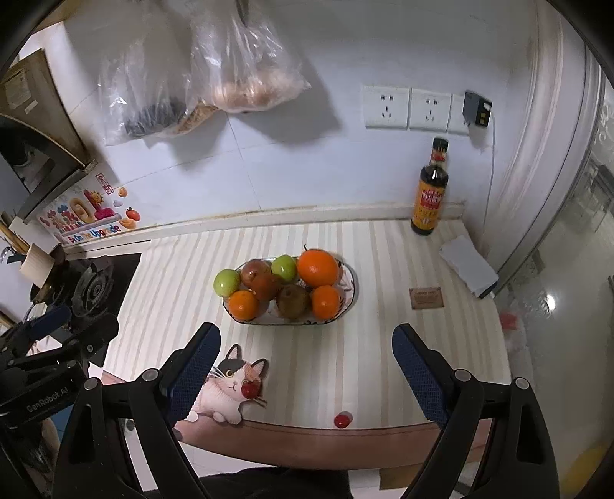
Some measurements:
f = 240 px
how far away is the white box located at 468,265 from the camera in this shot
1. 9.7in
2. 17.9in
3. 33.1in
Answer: 2.
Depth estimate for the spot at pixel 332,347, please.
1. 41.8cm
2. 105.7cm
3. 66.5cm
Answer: 1.
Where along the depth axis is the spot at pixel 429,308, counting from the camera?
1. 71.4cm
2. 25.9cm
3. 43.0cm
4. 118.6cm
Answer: 3.
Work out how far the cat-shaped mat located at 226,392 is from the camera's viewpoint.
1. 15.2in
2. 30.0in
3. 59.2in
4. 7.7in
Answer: 1.
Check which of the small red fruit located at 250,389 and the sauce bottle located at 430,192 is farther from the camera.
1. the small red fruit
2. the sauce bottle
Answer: 2.
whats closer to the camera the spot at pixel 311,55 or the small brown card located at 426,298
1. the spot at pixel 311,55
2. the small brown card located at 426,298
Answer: 1.
